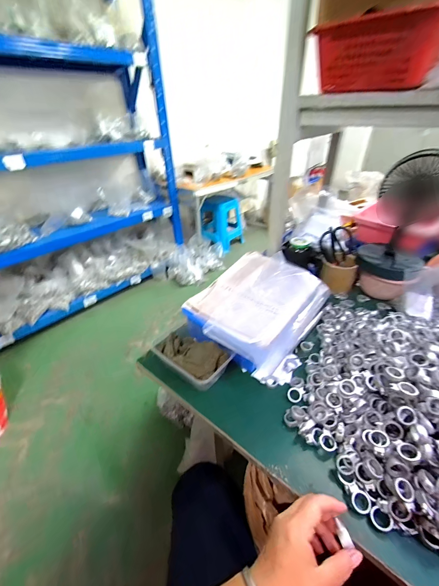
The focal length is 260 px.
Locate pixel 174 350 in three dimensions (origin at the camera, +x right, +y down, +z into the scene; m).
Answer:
(-0.099, 0.126, 0.560)

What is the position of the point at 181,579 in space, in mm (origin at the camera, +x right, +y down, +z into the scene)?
(-61, 457, 410)

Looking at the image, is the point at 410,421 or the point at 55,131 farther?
the point at 55,131

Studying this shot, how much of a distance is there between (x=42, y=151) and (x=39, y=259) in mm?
684

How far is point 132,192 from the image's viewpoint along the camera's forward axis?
1.99m

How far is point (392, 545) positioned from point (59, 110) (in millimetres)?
2336

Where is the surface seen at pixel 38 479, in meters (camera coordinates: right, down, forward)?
(-0.696, 0.713, 0.985)

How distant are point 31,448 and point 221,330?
3.773ft

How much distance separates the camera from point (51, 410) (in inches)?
49.98

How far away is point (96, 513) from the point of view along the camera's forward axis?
92.3 cm

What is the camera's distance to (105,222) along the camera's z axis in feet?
5.96

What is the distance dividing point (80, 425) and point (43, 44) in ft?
5.97

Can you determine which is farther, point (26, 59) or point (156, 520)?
point (26, 59)

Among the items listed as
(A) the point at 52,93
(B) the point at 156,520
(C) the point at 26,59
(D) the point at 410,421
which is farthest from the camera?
(A) the point at 52,93

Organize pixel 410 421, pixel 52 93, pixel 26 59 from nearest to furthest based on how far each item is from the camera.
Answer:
pixel 410 421, pixel 26 59, pixel 52 93

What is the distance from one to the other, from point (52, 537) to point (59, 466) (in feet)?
0.72

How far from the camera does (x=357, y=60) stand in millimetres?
461

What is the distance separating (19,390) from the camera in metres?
1.37

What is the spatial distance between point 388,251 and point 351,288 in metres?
0.14

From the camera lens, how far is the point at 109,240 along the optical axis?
2055mm

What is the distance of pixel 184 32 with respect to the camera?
6.427 feet

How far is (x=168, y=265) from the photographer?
219.8cm

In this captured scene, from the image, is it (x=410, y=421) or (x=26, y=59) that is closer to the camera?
(x=410, y=421)
